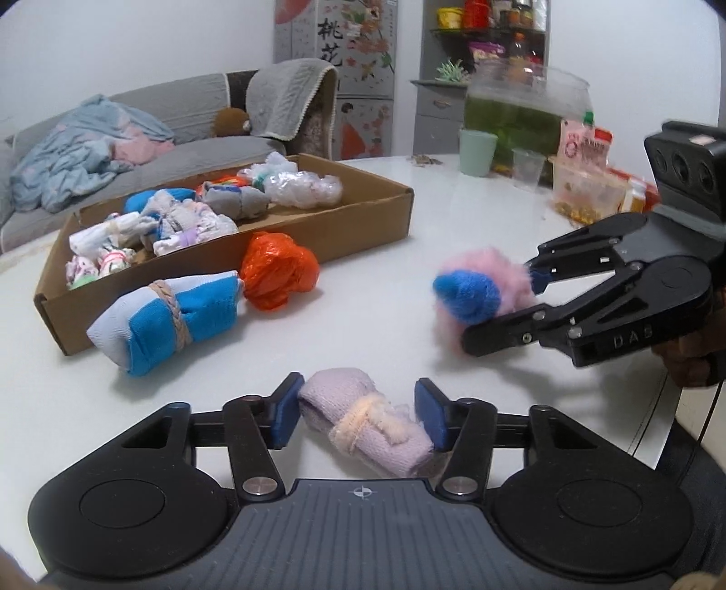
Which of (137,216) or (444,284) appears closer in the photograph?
(444,284)

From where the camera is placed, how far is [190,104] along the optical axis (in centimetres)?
126.9

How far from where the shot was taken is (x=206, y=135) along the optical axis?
4.492ft

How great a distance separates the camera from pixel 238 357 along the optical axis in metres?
0.185

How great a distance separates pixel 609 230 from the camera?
17.5 centimetres

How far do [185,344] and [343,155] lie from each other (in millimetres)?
1594

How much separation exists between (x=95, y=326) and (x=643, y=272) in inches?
11.10

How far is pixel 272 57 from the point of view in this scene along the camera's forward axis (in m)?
1.476

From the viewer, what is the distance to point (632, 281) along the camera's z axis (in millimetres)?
132

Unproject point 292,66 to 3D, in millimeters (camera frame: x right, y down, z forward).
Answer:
(-271, -934, 1048)

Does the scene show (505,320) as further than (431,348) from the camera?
No

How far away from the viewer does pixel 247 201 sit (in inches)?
12.59

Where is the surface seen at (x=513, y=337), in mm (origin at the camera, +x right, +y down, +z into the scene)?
(77, 15, 162)

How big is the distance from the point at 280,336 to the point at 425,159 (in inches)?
23.20

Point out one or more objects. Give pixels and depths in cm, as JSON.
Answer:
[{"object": "glossy white bench", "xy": [454, 218], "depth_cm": 38.3}, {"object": "pale lilac sock roll", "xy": [363, 422], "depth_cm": 12.5}, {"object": "cardboard box", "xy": [363, 223], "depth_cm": 27.5}, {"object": "orange bag", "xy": [278, 270], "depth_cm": 20.6}]

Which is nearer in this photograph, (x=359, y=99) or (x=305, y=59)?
(x=305, y=59)

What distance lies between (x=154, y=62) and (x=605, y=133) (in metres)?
1.857

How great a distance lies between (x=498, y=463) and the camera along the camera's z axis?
136 millimetres
